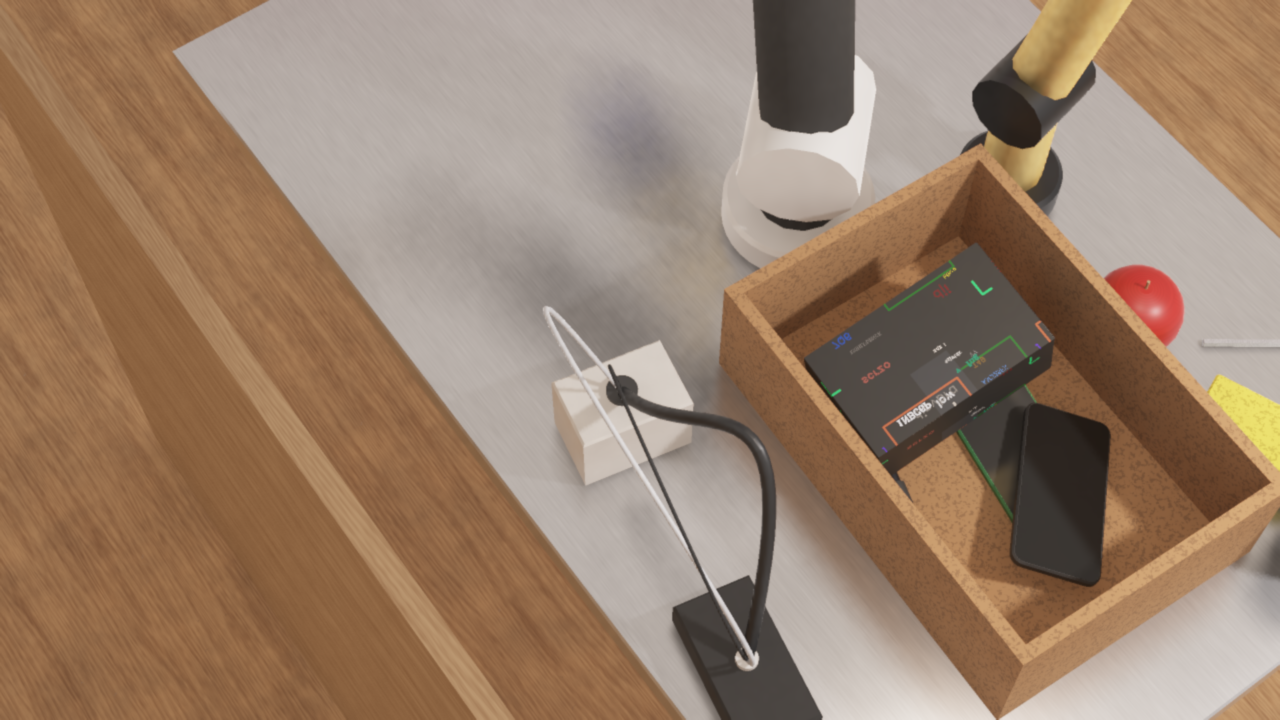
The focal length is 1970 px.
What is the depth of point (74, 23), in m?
2.654
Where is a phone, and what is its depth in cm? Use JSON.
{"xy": [1061, 495], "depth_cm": 158.6}
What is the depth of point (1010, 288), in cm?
156.8
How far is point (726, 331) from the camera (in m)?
1.619
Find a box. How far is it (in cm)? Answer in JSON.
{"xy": [932, 358], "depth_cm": 155.8}
